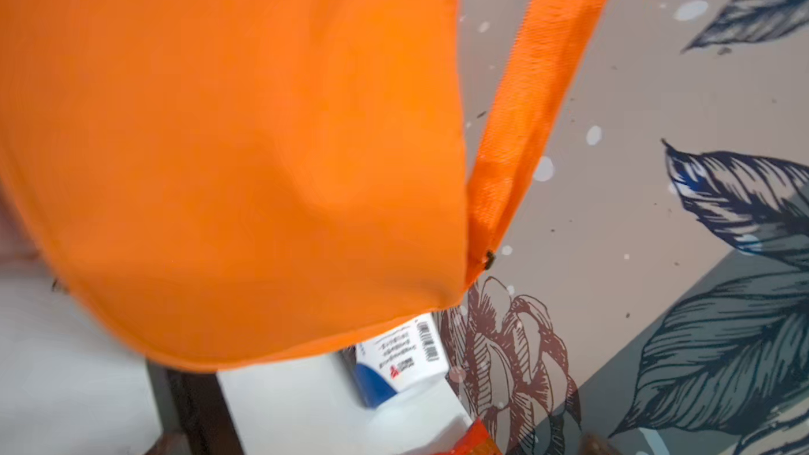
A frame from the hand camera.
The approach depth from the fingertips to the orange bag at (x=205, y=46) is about 50 millimetres.
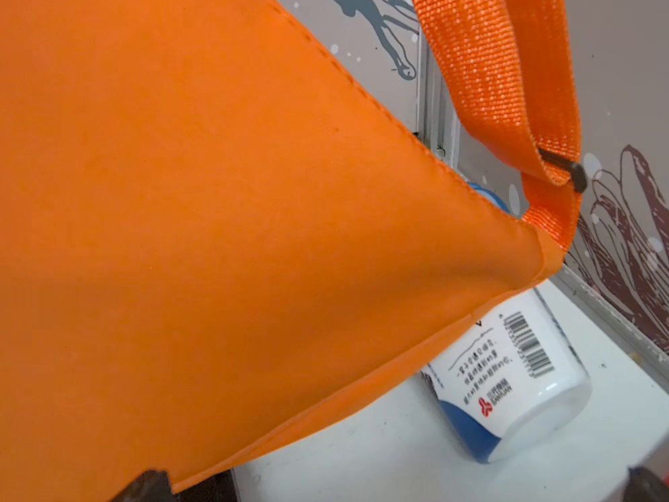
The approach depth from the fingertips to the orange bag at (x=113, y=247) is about 30 millimetres.
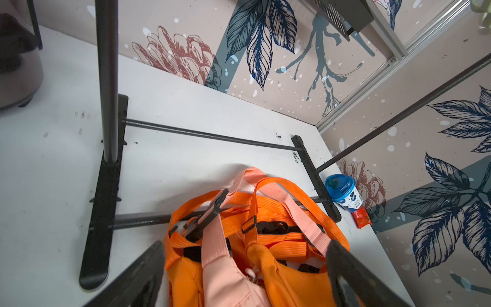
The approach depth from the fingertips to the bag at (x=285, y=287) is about 63 millimetres.
